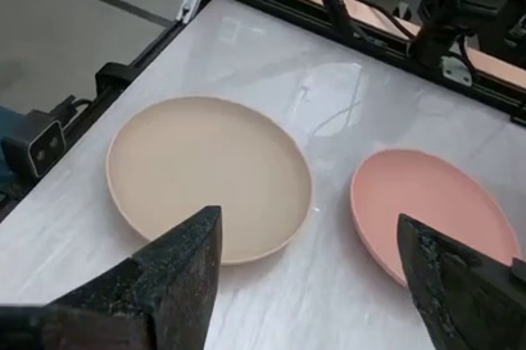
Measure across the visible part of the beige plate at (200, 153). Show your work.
Real size ≈ 19.1 cm
Opposite edges: (112, 145), (308, 209)
Size in pixels = sqrt((308 - 112)^2 + (209 - 145)^2) = 206 px
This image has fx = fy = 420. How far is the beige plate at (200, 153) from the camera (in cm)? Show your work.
Distance from the camera = focal length * real size / size in pixels = 420 * 19.1 / 206 = 38.9 cm
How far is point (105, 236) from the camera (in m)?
0.349
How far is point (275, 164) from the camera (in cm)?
43.4
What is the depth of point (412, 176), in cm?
48.8
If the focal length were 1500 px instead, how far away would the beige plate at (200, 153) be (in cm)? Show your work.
Distance from the camera = focal length * real size / size in pixels = 1500 * 19.1 / 206 = 139.1 cm
